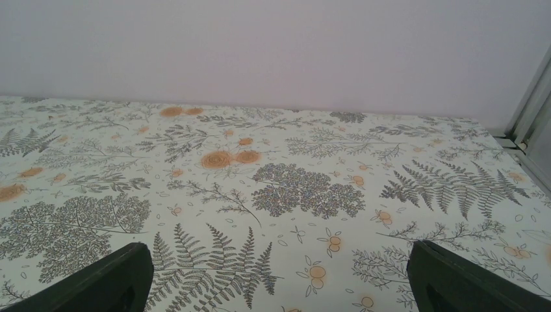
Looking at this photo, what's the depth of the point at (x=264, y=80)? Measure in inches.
18.3

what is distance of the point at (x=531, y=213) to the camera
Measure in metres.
0.275

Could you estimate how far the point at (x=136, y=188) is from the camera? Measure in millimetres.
320

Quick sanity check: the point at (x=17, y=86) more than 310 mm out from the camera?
Yep

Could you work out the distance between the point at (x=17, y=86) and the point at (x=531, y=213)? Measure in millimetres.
850

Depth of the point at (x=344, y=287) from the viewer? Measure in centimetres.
21.7

